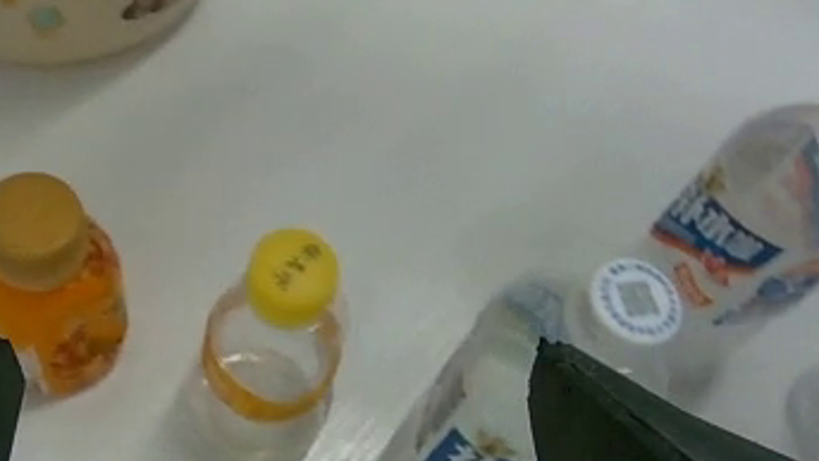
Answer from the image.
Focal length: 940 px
If the image were rotated 180 degrees in its own plane, which side of the white QR-printed cap at pixel <636, 302> would the orange bottle at pixel <46, 261> be on, left or right?
[a] right [b] left
[a] right
A curtain drawn across the picture starting from the left side would cover which first, the white QR-printed cap at pixel <636, 302> or the orange bottle at pixel <46, 261>?
[a] the white QR-printed cap [b] the orange bottle
[b] the orange bottle
